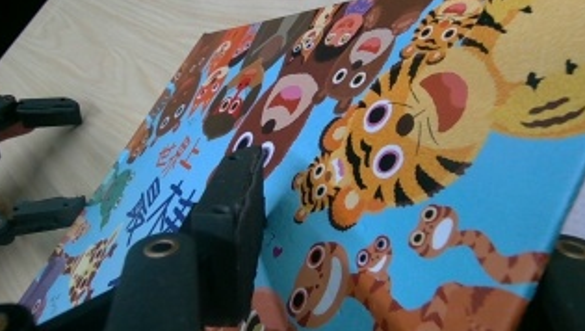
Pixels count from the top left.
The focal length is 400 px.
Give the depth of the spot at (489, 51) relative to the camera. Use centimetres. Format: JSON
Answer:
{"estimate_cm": 7.8}
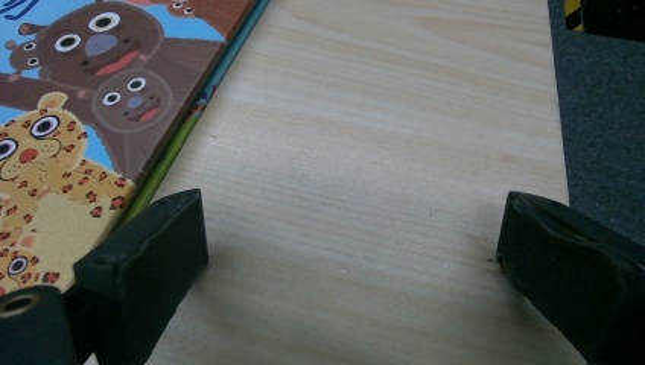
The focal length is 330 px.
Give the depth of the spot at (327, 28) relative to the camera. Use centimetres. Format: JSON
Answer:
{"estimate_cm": 15.2}
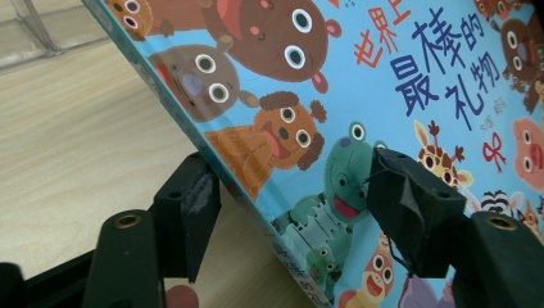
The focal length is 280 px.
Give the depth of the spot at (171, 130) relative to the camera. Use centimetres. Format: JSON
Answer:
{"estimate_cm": 18.6}
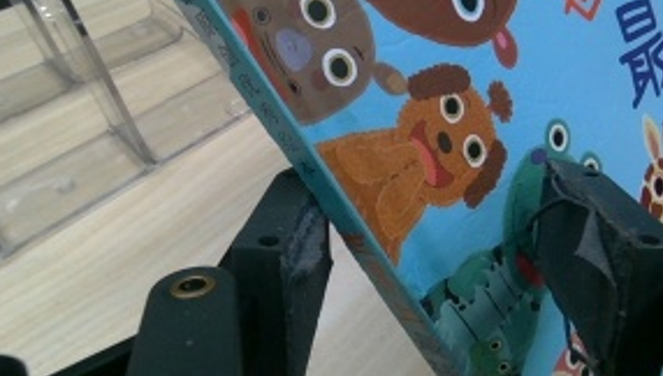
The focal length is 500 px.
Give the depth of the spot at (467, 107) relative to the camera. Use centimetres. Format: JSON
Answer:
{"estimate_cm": 8.6}
